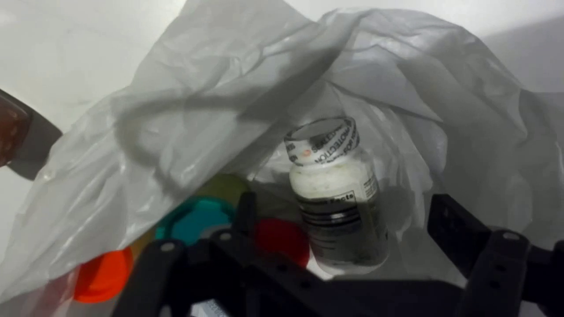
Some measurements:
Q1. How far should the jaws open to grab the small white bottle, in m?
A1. 0.043 m

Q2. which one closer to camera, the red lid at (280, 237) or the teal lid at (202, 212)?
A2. The teal lid

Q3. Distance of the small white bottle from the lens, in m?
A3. 0.162 m

